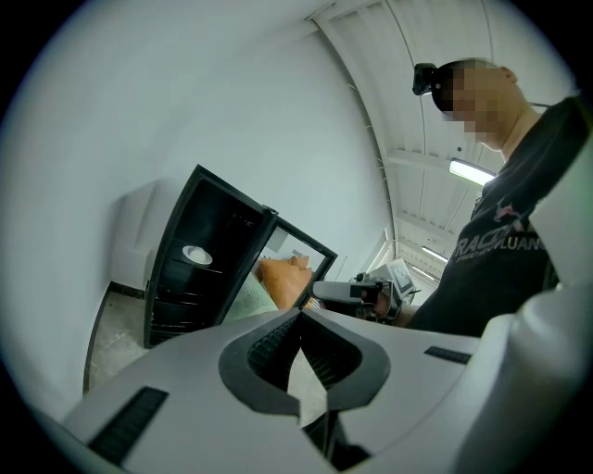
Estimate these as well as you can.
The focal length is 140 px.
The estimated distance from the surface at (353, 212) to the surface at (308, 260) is 177.9 cm.
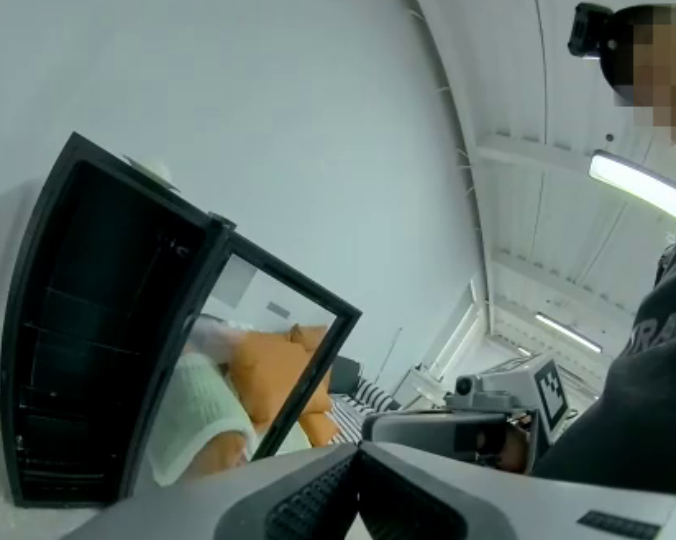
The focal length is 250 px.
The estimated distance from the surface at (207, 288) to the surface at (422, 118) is 197.5 cm.
